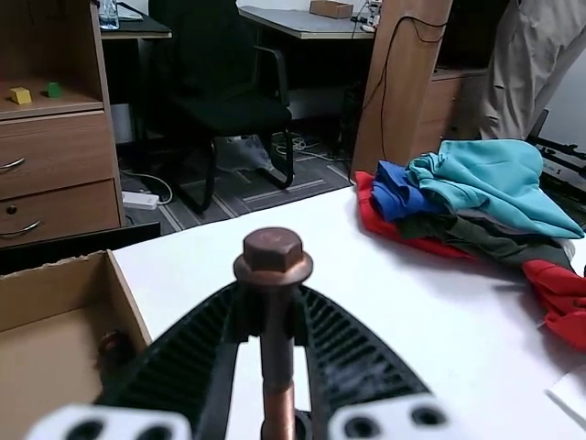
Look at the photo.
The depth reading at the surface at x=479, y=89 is 2.23 m.
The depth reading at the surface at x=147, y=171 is 2.19 m.
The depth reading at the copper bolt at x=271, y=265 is 0.12 m.
